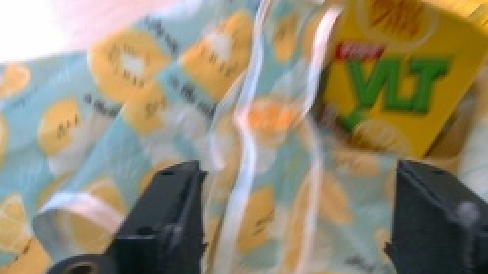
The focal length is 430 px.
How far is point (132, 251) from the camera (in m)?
0.070
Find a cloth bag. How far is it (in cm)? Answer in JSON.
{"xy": [58, 129], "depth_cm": 21.2}
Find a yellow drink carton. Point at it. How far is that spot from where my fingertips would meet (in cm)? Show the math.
Where the fingertips would meet: at (304, 186), depth ≈ 11.2 cm
Yellow drink carton: at (435, 2), depth ≈ 16.2 cm
Ahead = object depth − fingertip depth = 16.2 − 11.2 = 5.0 cm
Right of the fingertips ≈ 5.5 cm
Down from the fingertips ≈ -6.7 cm
Straight-line distance = √(ahead² + right² + down²) = √(5.0² + 5.5² + (-6.7)²) = 10.0 cm
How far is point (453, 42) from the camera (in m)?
0.168
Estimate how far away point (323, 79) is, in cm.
22.0
